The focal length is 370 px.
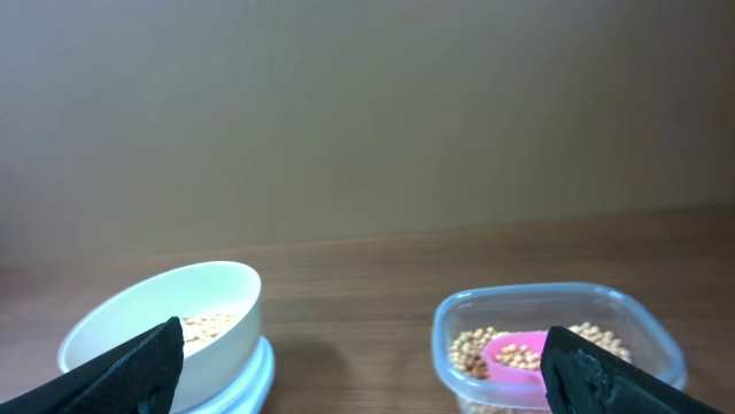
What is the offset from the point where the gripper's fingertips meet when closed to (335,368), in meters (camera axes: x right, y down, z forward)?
(-0.028, 0.129, 0.281)

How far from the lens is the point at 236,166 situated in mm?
643

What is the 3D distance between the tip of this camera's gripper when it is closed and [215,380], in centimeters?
25.9

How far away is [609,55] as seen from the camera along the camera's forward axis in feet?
1.66

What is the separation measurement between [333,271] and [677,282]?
0.42 meters

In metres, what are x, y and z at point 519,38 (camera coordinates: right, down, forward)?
(0.217, -0.233, 0.513)

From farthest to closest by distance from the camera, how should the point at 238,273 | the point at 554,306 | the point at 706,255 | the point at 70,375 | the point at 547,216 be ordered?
the point at 547,216
the point at 706,255
the point at 238,273
the point at 554,306
the point at 70,375

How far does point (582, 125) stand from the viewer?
545mm

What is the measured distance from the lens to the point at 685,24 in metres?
0.48

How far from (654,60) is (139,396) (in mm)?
658

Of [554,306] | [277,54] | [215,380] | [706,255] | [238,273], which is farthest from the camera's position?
[277,54]

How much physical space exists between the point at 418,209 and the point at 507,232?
0.14m

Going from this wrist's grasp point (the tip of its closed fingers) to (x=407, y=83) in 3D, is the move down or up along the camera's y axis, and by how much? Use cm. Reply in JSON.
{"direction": "up", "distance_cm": 21.8}

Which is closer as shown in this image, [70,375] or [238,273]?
[70,375]

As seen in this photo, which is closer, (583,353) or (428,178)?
(583,353)

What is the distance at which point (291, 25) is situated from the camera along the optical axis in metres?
0.55

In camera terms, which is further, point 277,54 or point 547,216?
point 547,216

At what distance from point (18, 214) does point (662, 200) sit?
3.847 ft

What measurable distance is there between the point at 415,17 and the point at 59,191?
0.73m

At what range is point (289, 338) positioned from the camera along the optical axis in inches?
16.92

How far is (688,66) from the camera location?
19.63 inches

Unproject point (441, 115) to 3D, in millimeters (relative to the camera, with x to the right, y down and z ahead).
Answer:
(118, -138, 566)

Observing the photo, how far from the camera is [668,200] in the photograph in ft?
1.86

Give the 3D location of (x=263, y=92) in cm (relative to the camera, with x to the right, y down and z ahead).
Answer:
(-15.9, -18.0, 59.0)

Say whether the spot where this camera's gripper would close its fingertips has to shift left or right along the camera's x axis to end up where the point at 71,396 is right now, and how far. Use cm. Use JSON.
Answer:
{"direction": "left", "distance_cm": 4.7}

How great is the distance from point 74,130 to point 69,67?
0.11 meters

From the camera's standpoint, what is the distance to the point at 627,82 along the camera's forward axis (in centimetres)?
51.5
